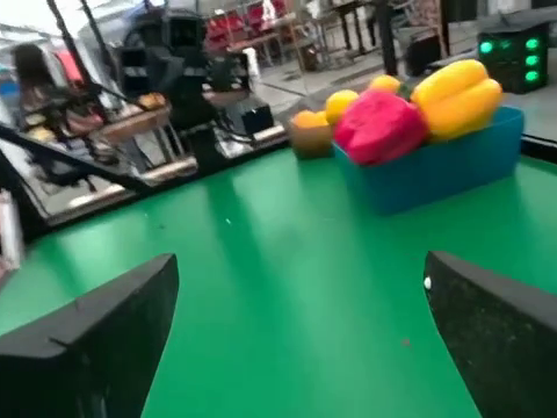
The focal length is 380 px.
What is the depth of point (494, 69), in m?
2.84
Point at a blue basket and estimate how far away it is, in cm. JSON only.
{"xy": [450, 167], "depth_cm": 41.7}
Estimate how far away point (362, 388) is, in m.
0.26
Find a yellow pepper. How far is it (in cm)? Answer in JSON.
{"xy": [458, 96], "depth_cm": 38.5}
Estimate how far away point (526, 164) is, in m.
0.44
